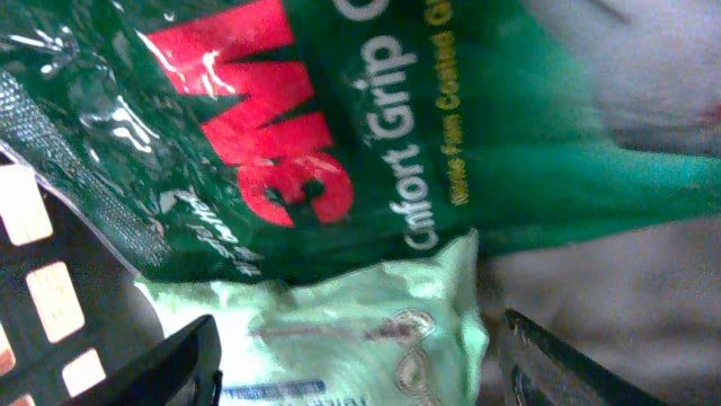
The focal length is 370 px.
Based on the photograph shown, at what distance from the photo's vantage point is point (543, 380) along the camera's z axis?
0.073 metres

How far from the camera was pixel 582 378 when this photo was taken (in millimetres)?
63

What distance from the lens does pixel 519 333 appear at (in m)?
0.085

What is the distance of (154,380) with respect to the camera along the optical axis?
0.066 m

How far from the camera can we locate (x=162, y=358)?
0.229 feet

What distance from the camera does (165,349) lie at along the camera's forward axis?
73mm

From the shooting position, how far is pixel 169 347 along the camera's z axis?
74mm

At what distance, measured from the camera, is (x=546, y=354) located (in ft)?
0.238
